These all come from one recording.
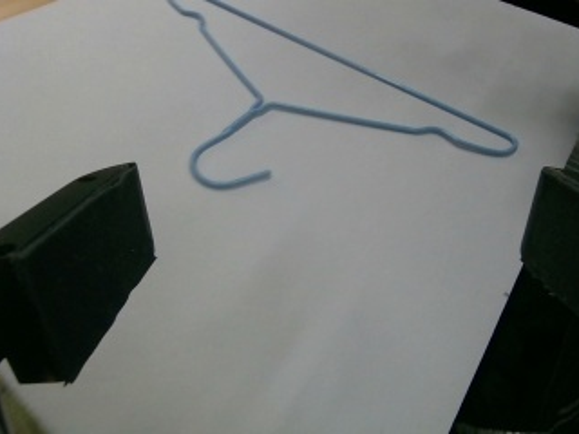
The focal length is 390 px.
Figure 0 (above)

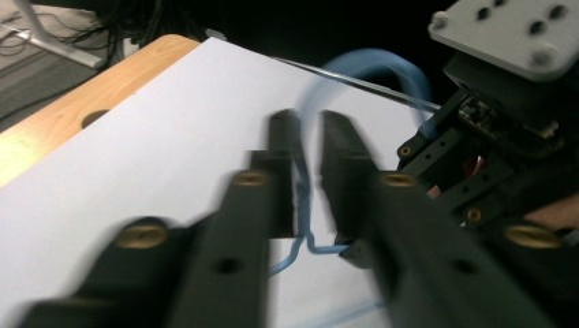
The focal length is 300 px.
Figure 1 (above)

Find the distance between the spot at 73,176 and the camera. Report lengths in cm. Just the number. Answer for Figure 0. 28.5
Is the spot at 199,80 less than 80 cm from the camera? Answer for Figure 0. yes
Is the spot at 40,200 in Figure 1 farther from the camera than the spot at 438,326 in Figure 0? yes
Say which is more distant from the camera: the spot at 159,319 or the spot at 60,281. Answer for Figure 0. spot at 159,319
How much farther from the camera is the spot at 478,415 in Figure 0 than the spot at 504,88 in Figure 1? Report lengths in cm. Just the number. 10.0
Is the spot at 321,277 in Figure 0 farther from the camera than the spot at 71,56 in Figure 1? no
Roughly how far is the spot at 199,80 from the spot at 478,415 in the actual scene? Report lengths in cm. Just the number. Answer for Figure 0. 33.4
